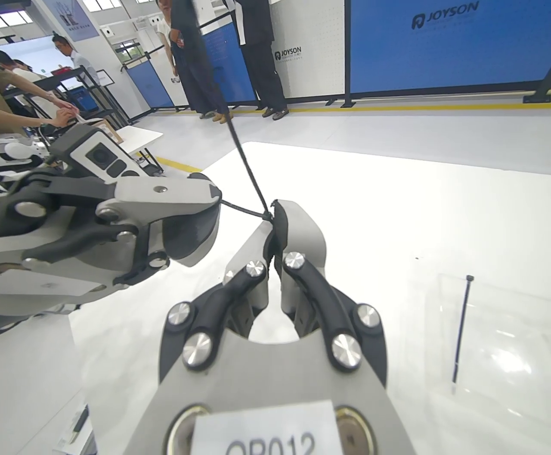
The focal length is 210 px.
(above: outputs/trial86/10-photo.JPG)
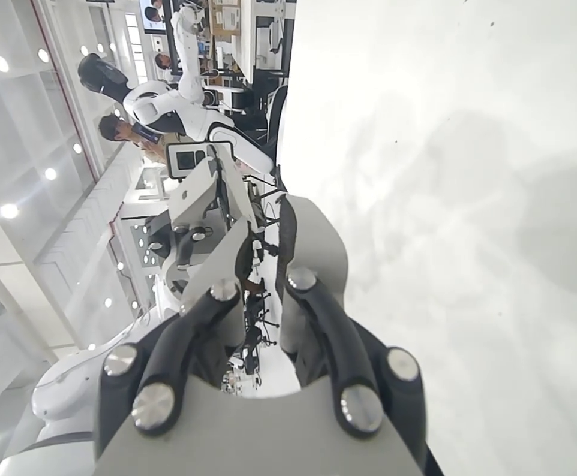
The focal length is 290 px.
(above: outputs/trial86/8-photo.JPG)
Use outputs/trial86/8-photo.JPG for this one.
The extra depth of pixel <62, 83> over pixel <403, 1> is 400 cm.
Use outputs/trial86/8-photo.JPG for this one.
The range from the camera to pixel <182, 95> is 149 cm.
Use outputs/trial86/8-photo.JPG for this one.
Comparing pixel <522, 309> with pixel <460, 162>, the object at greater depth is pixel <460, 162>.
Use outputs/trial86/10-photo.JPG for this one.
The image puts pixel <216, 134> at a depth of 263 cm.
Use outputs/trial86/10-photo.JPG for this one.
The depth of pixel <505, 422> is 15 cm.
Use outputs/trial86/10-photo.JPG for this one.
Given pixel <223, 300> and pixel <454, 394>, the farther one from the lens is pixel <454, 394>.
